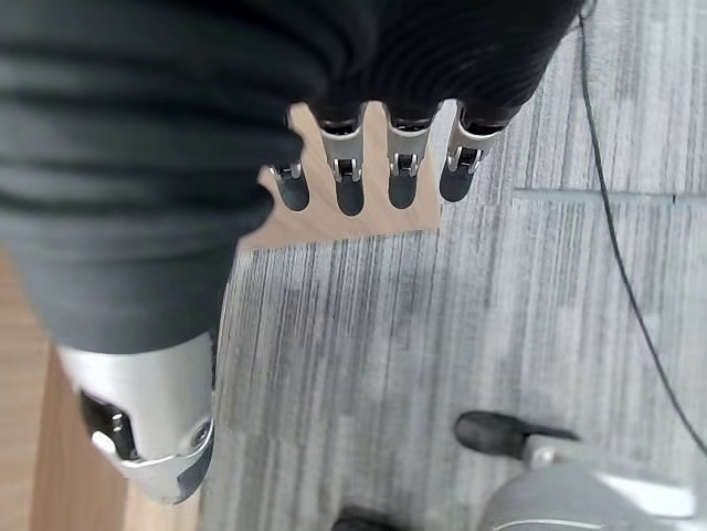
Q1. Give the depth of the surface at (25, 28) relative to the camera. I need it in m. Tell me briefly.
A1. The surface at (25, 28) is at a depth of 0.037 meters.

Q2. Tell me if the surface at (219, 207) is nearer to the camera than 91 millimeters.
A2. yes

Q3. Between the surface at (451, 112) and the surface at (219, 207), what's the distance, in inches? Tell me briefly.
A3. The straight-line distance between the surface at (451, 112) and the surface at (219, 207) is 26.3 inches.

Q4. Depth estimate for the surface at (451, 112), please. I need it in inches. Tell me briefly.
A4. From where the picture was taken, the surface at (451, 112) is about 24.2 inches away.

